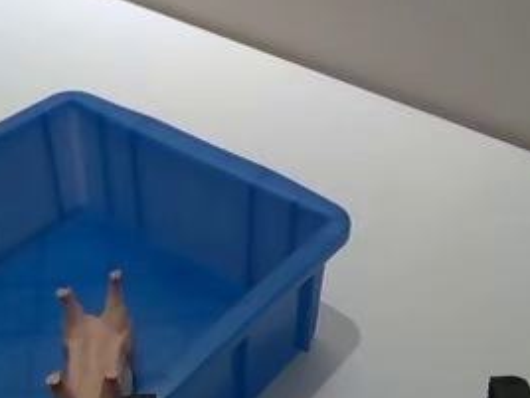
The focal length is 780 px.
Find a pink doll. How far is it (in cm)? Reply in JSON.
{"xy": [89, 363], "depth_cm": 31.6}
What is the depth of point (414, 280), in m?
0.42
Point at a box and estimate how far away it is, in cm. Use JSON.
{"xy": [200, 151], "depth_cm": 37.3}
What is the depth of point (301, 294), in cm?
34.5
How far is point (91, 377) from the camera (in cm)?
31.1
